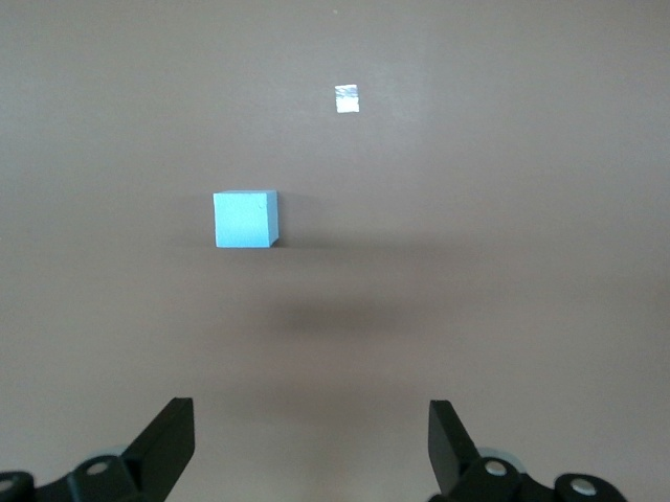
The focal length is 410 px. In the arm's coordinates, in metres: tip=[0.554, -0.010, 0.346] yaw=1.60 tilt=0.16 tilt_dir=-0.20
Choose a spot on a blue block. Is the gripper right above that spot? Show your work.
Blue block: pixel (245, 214)
Where the gripper would land: (340, 236)
Offset right in the image ≈ -0.102 m
Offset up in the image ≈ 0.037 m
Image right, in the arm's axes = (cos(yaw), sin(yaw)) = (cos(1.60), sin(1.60)) = (-0.029, 1.000)
Image up, in the arm's axes = (-sin(yaw), cos(yaw)) = (-1.000, -0.029)
Move = offset right × image right + offset up × image up = -0.102 × (-0.029, 1.000) + 0.037 × (-1.000, -0.029) = (-0.034, -0.103) m
Target = tip + move = (0.554, -0.010) + (-0.034, -0.103) = (0.520, -0.113) m
Distance to move = √((-0.034)² + (-0.103)²) = 0.108 m
Lined up (within 0.02 m)? 0.108 ≥ 0.02, so no
